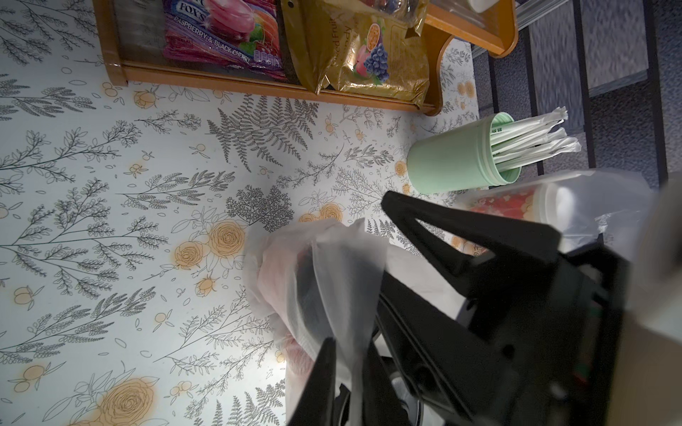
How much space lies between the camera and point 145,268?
0.246 m

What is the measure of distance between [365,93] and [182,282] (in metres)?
0.341

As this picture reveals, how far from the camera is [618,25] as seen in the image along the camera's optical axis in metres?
0.463

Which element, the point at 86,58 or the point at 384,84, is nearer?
the point at 86,58

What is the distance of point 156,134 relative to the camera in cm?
25.6

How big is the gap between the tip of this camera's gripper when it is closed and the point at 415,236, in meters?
0.065

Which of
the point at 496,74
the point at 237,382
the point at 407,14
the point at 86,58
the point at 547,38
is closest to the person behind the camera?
the point at 407,14

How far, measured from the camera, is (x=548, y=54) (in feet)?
1.813

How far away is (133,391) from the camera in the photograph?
0.237 meters

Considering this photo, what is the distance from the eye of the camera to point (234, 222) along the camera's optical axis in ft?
0.966

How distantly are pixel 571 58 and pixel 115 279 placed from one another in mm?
863

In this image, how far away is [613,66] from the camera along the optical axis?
1.557 ft

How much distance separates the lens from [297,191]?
0.341m

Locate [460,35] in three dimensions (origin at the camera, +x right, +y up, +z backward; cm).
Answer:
(15.0, 21.3, -30.8)

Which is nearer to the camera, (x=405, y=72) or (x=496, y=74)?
(x=405, y=72)

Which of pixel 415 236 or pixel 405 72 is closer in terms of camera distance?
pixel 415 236

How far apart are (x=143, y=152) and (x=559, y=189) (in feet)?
1.951

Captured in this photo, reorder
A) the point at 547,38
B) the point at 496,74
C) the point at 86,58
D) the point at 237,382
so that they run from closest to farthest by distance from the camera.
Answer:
the point at 86,58 < the point at 237,382 < the point at 547,38 < the point at 496,74

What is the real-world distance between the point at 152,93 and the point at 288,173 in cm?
16.5

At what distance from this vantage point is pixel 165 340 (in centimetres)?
25.3

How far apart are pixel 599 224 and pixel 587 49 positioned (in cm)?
38.3

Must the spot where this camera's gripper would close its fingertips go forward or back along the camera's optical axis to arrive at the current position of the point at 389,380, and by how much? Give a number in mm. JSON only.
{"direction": "back", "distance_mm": 24}

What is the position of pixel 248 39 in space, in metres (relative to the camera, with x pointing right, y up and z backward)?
(-0.111, 0.187, -0.277)

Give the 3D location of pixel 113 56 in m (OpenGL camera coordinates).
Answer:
(-0.204, 0.129, -0.211)

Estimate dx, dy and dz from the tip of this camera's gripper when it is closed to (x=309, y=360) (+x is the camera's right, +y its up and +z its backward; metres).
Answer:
(-0.041, -0.115, -0.189)

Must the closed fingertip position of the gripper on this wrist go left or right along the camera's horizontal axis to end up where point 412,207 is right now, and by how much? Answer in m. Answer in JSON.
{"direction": "right", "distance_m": 0.038}

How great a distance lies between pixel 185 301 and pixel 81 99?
21.0 centimetres
